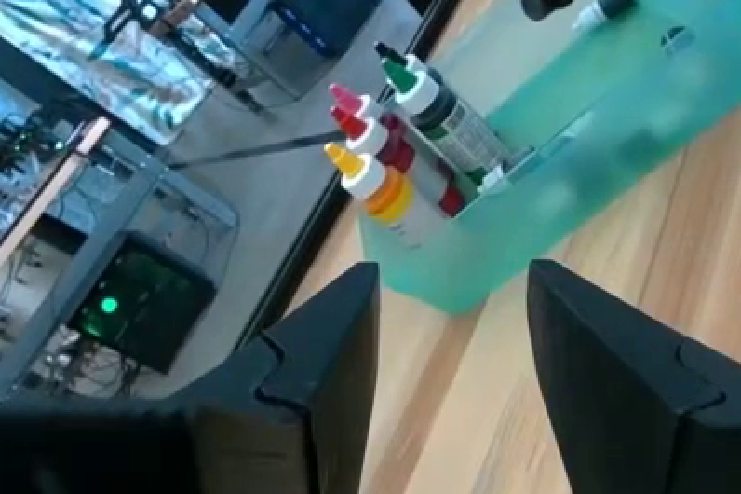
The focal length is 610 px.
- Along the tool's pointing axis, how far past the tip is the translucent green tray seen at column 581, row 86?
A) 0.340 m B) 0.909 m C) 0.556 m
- A) 0.340 m
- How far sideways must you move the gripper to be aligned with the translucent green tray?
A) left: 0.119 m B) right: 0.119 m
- B) right: 0.119 m
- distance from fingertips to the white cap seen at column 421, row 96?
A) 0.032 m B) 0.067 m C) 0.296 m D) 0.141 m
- C) 0.296 m
